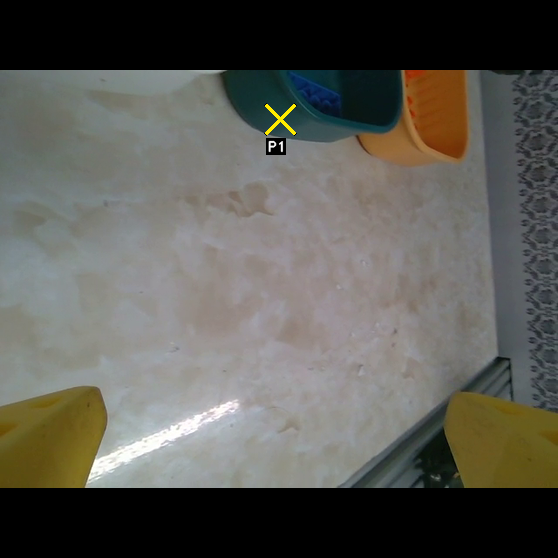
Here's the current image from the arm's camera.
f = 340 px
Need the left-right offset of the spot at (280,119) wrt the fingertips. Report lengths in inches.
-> right by 0.1 inches
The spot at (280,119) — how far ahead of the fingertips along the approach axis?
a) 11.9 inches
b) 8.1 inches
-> b
